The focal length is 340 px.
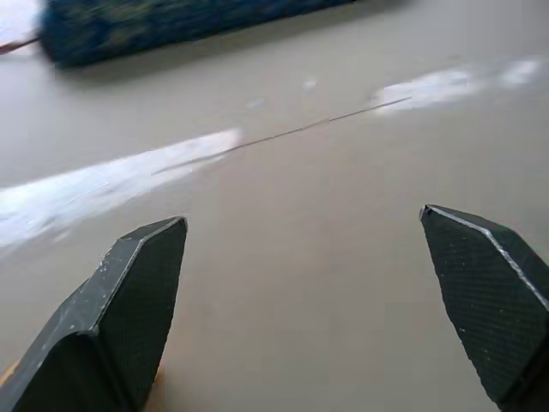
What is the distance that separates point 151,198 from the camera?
210 millimetres

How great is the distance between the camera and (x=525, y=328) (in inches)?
2.37

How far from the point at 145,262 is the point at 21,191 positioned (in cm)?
19.4

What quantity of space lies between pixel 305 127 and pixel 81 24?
0.21 m

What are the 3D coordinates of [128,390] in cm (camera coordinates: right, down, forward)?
(-2.8, 3.5, 6.4)

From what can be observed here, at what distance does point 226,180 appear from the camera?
0.22 m

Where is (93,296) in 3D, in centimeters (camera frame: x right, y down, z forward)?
(-3.3, 1.6, 6.0)

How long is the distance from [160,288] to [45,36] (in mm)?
297

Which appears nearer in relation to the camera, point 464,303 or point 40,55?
point 464,303

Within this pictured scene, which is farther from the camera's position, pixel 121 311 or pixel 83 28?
pixel 83 28

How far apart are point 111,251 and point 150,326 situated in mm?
19

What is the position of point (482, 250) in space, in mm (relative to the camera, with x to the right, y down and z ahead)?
(45, 9, 73)

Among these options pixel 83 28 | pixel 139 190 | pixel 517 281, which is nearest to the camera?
pixel 517 281

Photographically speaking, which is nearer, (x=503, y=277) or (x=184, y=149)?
(x=503, y=277)

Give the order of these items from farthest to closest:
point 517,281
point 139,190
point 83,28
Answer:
1. point 83,28
2. point 139,190
3. point 517,281

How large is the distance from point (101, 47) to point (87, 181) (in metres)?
0.15

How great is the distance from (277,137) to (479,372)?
0.20 m

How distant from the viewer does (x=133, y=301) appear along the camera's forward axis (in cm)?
6.6

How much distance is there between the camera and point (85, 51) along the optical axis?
29.1 centimetres

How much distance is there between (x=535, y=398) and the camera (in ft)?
0.20

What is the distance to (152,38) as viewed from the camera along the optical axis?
0.31m

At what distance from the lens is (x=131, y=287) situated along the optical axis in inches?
2.59

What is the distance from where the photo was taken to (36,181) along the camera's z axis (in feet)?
0.71
